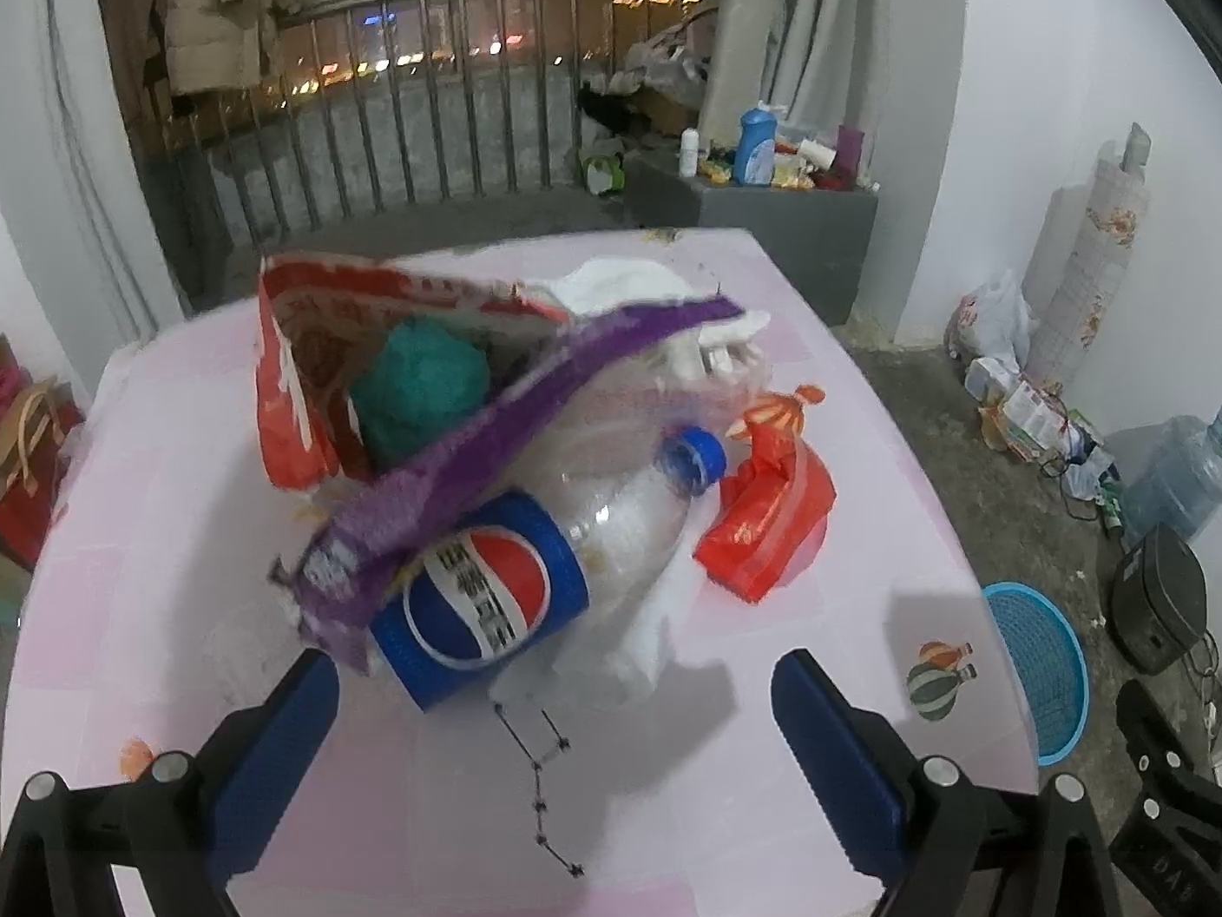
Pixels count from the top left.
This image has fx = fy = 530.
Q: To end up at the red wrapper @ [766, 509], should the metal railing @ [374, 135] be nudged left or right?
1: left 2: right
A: 2
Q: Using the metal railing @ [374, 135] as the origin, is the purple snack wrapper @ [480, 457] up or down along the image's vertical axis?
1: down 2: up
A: 1
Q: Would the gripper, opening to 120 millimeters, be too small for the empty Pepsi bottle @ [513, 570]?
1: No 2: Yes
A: 1
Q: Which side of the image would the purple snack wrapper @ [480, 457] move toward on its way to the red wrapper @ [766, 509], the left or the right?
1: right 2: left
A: 1
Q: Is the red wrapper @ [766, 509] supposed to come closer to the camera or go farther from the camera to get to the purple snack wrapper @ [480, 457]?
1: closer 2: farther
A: 1
